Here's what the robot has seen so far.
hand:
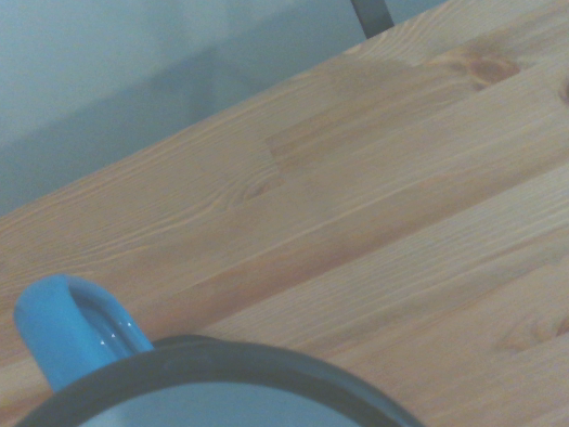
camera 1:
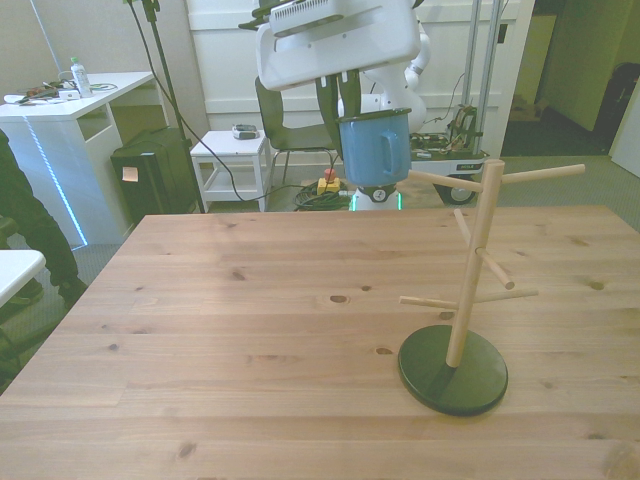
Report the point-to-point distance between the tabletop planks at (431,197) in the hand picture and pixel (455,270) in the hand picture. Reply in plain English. The vector from the tabletop planks at (431,197) in the hand picture to pixel (455,270) in the hand picture has a length of 0.058 m.
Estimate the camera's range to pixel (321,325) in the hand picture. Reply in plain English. Pixel (321,325) in the hand picture is at a depth of 0.469 m.
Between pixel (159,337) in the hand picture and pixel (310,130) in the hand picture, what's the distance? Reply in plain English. The vector from pixel (159,337) in the hand picture to pixel (310,130) in the hand picture has a length of 0.200 m.
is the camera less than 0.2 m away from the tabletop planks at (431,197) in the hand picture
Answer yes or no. no
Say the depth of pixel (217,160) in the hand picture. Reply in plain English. Pixel (217,160) in the hand picture is at a depth of 0.537 m.
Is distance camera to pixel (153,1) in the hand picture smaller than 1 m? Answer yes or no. yes
